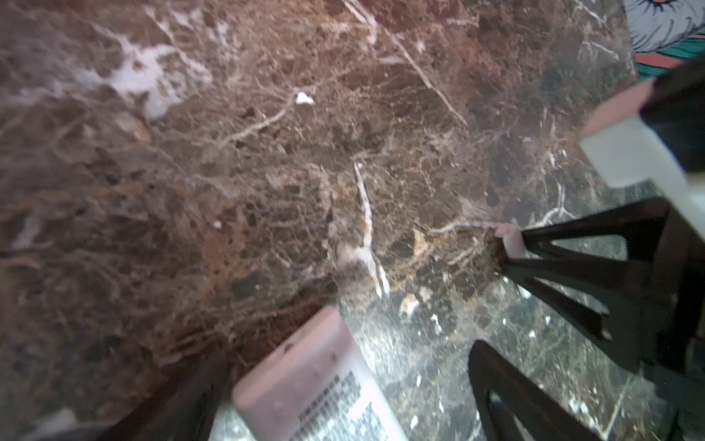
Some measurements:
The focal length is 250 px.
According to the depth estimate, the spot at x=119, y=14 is 9.3 centimetres from the camera.
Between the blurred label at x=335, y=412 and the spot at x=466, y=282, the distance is 11.7 centimetres.
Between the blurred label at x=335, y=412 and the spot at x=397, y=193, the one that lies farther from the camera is the spot at x=397, y=193.
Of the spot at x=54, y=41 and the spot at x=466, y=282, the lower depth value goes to the spot at x=54, y=41.
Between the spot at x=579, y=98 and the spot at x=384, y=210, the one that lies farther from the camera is the spot at x=579, y=98.
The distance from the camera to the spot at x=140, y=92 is 9.4 centimetres.
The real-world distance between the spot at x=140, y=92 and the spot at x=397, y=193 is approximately 12.7 centimetres.
